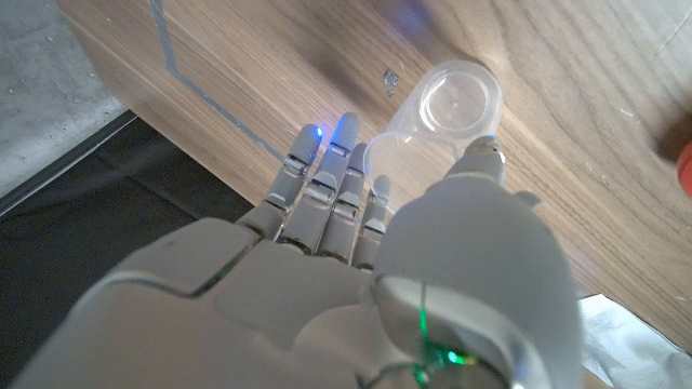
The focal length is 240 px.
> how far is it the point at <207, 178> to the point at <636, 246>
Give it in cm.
69.9 cm.
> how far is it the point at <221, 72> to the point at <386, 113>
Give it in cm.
22.1 cm.
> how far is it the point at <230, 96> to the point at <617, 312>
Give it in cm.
52.4 cm.
